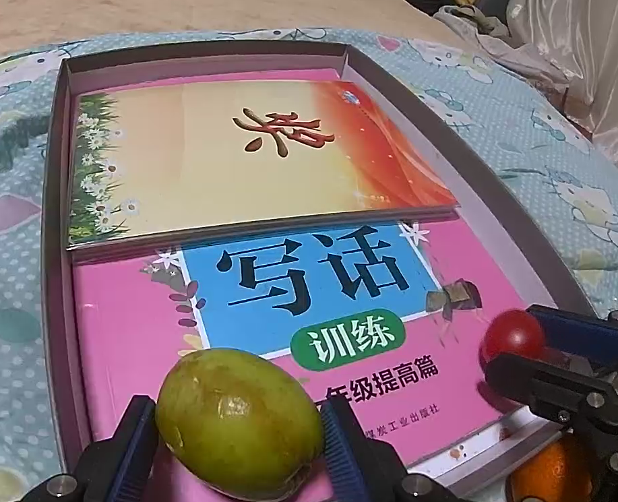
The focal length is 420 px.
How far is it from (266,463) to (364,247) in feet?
0.416

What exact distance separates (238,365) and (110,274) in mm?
87

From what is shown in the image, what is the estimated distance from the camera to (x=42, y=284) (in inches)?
4.53

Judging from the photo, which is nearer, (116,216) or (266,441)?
(266,441)

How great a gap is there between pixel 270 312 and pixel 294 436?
0.073 metres

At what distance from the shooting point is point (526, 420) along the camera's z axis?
158 millimetres

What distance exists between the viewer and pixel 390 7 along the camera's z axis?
0.607 metres

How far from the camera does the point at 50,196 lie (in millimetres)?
148

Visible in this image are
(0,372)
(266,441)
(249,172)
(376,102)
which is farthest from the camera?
(376,102)

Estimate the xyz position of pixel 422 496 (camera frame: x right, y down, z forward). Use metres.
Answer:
(0.024, 0.046, 0.068)

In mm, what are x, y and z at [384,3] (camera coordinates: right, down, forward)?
(145, -428, 617)

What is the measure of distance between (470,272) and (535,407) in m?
0.091

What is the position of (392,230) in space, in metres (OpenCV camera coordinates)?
(0.044, -0.011, 0.214)

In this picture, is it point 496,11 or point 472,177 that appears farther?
point 496,11

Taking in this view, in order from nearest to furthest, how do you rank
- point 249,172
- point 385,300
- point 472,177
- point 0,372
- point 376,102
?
point 0,372, point 385,300, point 249,172, point 472,177, point 376,102

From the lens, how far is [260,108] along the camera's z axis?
0.251 meters

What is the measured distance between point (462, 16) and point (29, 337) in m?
1.688

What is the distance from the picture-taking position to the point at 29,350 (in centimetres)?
12.4

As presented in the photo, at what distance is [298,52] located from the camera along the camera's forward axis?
12.02 inches

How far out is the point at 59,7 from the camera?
403 millimetres

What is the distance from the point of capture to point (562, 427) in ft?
0.412

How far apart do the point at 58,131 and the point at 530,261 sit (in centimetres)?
26.2
